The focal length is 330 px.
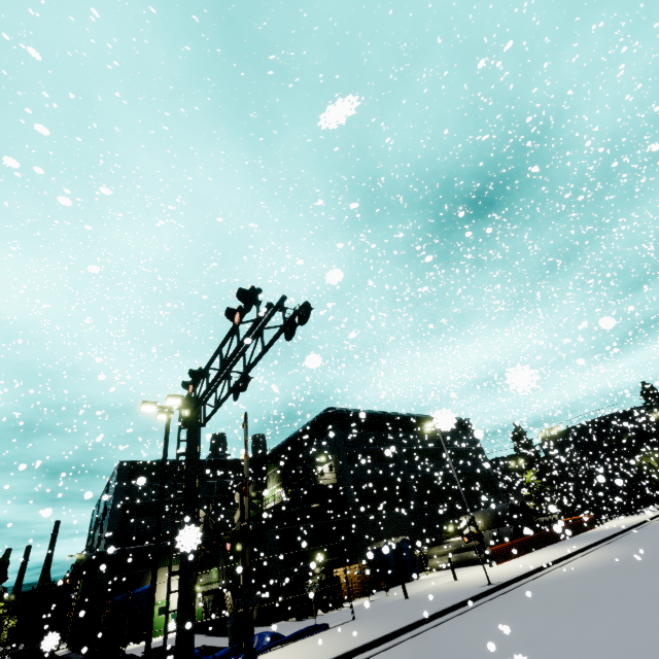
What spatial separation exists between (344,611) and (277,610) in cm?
496

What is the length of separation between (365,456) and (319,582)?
12.8 metres

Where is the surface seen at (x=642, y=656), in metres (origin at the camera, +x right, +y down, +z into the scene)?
(6.04, 6.31, 6.36)

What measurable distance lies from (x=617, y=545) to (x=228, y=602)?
87.4ft

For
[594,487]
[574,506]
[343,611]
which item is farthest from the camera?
[574,506]

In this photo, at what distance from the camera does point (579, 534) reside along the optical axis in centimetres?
2922

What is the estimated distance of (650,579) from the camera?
11469 mm

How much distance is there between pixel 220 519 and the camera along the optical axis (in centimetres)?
3681

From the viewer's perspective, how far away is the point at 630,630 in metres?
7.65

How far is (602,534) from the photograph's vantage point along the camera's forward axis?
25016 mm

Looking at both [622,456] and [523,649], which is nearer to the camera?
[523,649]

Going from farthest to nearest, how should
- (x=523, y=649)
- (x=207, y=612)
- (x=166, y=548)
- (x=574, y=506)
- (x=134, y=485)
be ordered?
(x=574, y=506), (x=134, y=485), (x=166, y=548), (x=207, y=612), (x=523, y=649)

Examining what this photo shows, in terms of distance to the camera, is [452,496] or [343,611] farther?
[452,496]

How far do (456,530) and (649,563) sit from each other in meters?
23.2

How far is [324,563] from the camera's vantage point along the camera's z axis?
24.9m

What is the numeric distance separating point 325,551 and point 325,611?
207 inches

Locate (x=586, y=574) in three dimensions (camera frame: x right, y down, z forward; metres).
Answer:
(11.38, 10.84, 14.60)

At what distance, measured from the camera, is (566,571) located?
16.0 meters

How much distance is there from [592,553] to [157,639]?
3300cm

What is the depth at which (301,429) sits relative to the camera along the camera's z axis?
32.5m

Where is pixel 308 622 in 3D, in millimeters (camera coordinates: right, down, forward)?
(-1170, 16239, 18266)

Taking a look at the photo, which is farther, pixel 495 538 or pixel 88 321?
pixel 495 538

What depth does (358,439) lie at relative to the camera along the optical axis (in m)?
33.8
